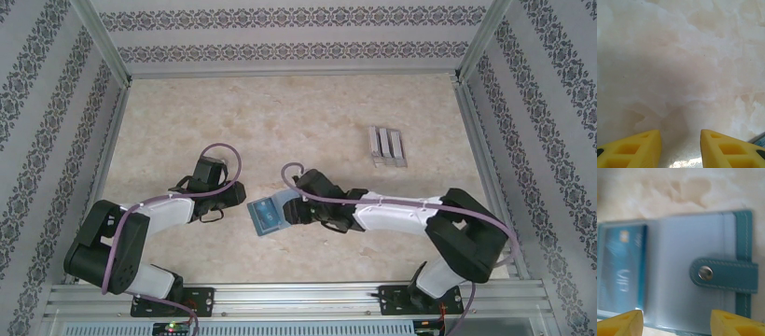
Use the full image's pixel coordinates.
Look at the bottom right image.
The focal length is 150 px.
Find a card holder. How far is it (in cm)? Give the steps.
Position in the image: (672, 278)
Edges: (667, 216), (676, 334)
Size in pixels = √((676 − 667)² + (334 − 216)²) = 118 px
Physical size ≈ 10.5 cm
Depth = focal length × physical size ÷ size in pixels = 150 × 10.5 ÷ 118 = 13.3 cm
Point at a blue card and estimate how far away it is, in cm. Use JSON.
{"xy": [622, 274], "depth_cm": 14.8}
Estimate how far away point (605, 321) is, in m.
0.074
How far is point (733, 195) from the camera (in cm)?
12.5
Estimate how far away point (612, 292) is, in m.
0.148
